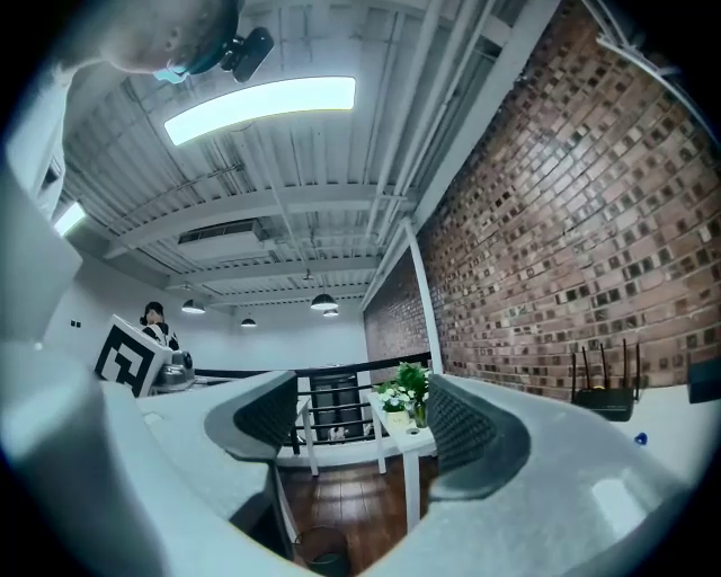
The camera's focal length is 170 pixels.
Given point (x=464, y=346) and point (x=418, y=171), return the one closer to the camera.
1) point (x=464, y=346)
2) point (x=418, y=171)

1

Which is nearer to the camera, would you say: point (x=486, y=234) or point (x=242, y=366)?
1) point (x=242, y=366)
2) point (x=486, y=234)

2

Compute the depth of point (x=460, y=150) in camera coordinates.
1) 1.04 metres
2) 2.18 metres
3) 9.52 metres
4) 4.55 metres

1

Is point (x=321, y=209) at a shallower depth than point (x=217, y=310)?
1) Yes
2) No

1

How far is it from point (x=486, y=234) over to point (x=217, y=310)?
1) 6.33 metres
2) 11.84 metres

1

